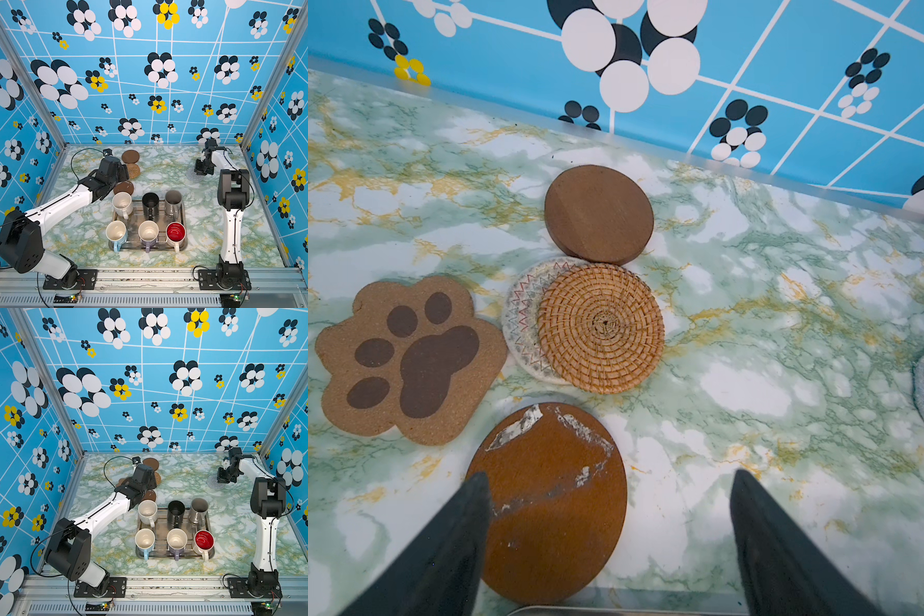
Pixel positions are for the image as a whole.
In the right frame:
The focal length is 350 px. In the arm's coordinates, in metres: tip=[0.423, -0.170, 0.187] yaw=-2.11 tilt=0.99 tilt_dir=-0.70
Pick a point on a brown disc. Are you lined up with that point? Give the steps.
Brown disc: pixel (552, 517)
Going straight down, the gripper lands at: (548, 494)
Offset right in the image ≈ 0.003 m
Offset up in the image ≈ -0.013 m
Image right, in the arm's axes = (cos(yaw), sin(yaw)) = (cos(-2.11), sin(-2.11)) = (-0.513, -0.858)
Image up, in the arm's axes = (-sin(yaw), cos(yaw)) = (0.858, -0.513)
Move = offset right × image right + offset up × image up = 0.003 × (-0.513, -0.858) + (-0.013) × (0.858, -0.513) = (-0.013, 0.004) m
Target = tip + move = (0.423, -0.170) + (-0.013, 0.004) = (0.410, -0.166) m
Distance to move = √((-0.013)² + 0.004²) = 0.014 m
Lined up (within 0.02 m)? 0.014 < 0.02, so yes
